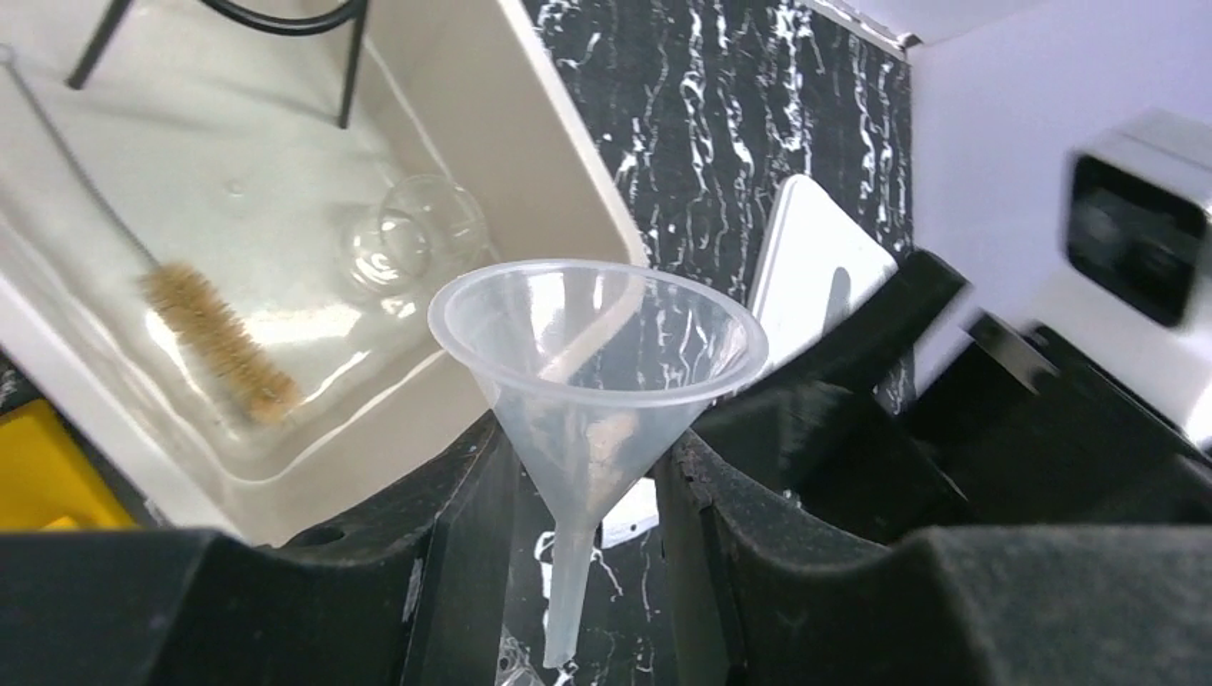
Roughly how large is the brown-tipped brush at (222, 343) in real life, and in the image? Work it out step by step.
Physical size: about 9.2 cm
Edge pixels: (157, 267), (283, 415)
Apparent size = sqrt((283 - 157)^2 + (415 - 267)^2) = 194 px
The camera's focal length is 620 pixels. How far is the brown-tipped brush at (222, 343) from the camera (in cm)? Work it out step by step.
Depth = focal length * physical size / apparent size = 620 * 9.2 / 194 = 29.4 cm
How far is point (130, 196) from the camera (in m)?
0.290
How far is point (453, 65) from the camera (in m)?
0.289
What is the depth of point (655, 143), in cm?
50.0
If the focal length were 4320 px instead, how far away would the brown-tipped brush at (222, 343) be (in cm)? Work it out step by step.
Depth = focal length * physical size / apparent size = 4320 * 9.2 / 194 = 204.9 cm
